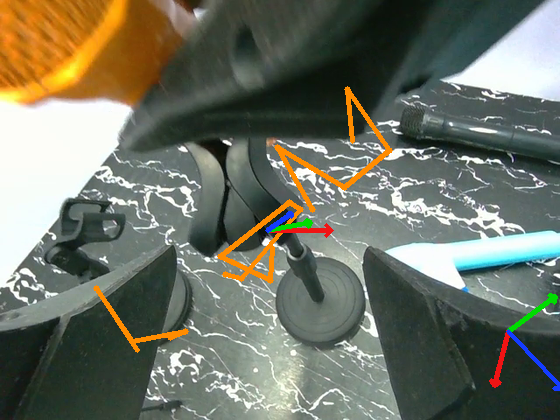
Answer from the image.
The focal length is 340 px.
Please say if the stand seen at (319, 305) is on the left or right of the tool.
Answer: right
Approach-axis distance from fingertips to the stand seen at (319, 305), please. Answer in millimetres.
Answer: 100
